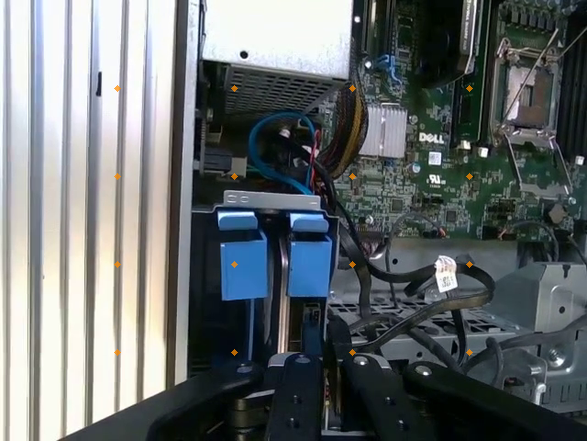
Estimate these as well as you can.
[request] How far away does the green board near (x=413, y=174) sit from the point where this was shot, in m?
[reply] 0.327
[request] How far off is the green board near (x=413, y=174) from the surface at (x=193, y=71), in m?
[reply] 0.239
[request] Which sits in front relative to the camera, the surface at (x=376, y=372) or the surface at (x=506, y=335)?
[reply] surface at (x=376, y=372)
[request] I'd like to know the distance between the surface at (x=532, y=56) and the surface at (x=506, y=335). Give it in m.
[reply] 0.266
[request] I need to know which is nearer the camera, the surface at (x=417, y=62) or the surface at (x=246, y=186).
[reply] surface at (x=246, y=186)
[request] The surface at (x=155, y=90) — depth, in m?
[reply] 0.296
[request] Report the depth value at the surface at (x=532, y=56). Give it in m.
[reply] 0.345
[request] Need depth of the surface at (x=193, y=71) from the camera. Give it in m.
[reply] 0.138
